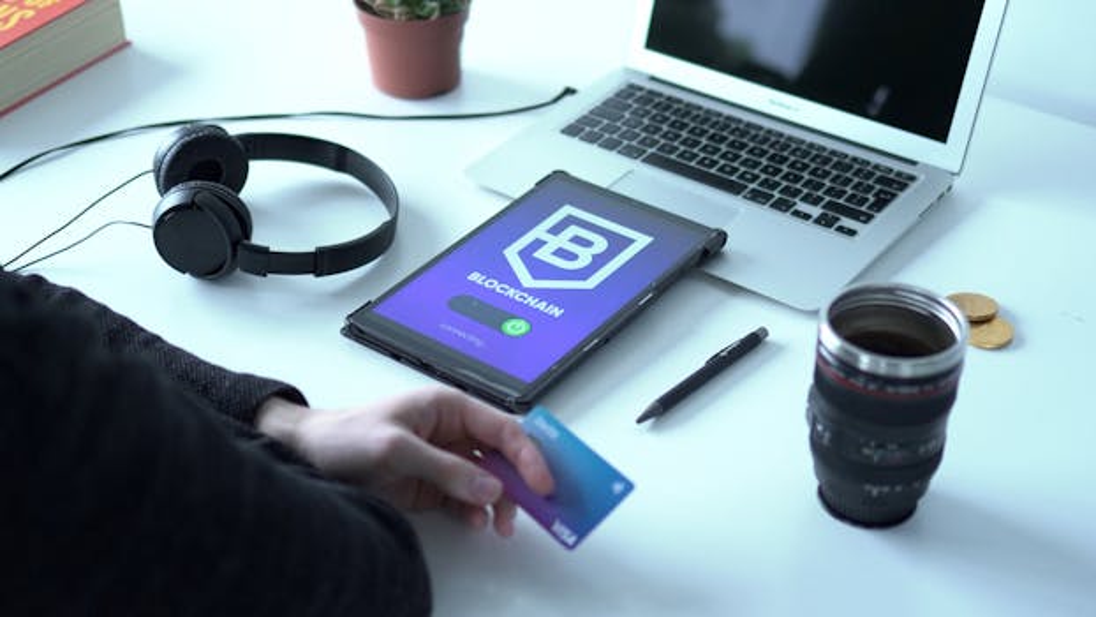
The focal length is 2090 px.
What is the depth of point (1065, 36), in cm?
149.7
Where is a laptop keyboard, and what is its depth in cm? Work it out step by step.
Location: (742, 159)
Edges: (580, 117), (890, 201)
Apparent span = √((890 - 580)² + (201 - 117)²) = 321 px
Physical span ≈ 21.4 cm
Distance = focal length × physical span / apparent span = 2090 × 21.4 / 321 = 139.3 cm
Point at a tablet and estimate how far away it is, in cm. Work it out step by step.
Location: (533, 291)
Edges: (381, 351), (723, 231)
Apparent span = √((723 - 381)² + (351 - 231)²) = 362 px
Physical span ≈ 21.6 cm
Distance = focal length × physical span / apparent span = 2090 × 21.6 / 362 = 124.7 cm
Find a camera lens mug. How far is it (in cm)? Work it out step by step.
Location: (881, 399)
Edges: (862, 526), (901, 284)
Apparent span = √((901 - 862)² + (526 - 284)²) = 245 px
Physical span ≈ 12.5 cm
Distance = focal length × physical span / apparent span = 2090 × 12.5 / 245 = 106.6 cm
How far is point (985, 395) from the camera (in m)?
1.198
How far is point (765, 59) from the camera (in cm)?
142.0
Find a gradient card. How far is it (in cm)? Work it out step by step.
Location: (570, 476)
Edges: (522, 427), (603, 519)
Apparent span = √((603 - 522)² + (519 - 427)²) = 123 px
Physical span ≈ 6.3 cm
Distance = focal length × physical span / apparent span = 2090 × 6.3 / 123 = 107.0 cm
